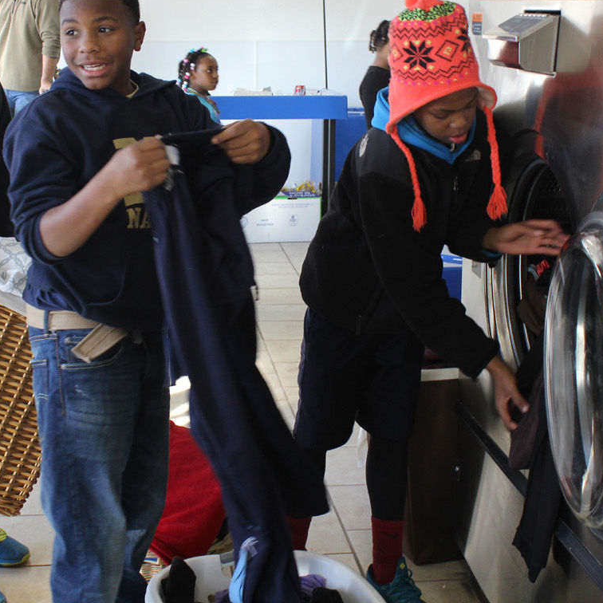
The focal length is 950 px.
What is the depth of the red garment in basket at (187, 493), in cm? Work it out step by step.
Edge pixels: (189, 429), (167, 563)
Actual span ≈ 36.3 cm
Apparent span = sqrt((189 - 167)^2 + (563 - 429)^2) = 136 px
Distance = focal length * actual span / apparent span = 950 * 36.3 / 136 = 253.6 cm
